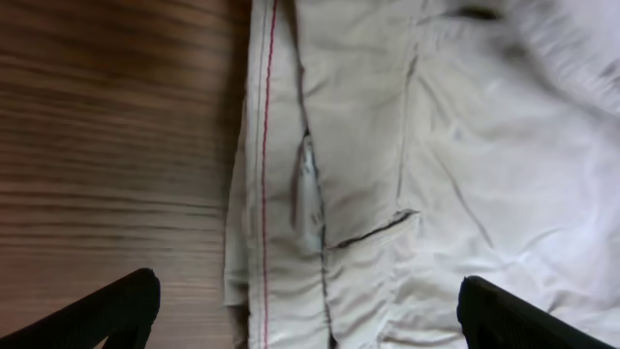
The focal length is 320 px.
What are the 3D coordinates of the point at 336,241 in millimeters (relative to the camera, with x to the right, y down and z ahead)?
(15, 39, 183)

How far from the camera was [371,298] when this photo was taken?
206 mm

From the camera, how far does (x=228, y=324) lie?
0.199m

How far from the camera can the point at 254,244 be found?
168mm

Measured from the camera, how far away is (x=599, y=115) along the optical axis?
20.1 cm

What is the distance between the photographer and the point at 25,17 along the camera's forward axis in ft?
0.372

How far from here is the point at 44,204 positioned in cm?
14.1

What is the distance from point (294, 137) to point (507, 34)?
0.123 metres

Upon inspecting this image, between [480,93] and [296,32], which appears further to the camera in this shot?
[480,93]

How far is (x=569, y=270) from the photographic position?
0.258 meters

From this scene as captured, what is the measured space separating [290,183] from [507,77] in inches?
5.31

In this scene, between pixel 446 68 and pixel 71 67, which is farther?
pixel 446 68

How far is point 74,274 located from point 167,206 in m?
0.061

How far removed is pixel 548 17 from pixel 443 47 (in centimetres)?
5.6

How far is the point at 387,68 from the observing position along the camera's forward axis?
154 mm

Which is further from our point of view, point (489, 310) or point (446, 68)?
point (446, 68)

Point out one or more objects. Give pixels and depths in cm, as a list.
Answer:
- waistband (242,194): 16.3 cm

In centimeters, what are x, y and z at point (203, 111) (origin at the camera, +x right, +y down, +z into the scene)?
(-4.9, -2.9, 14.2)
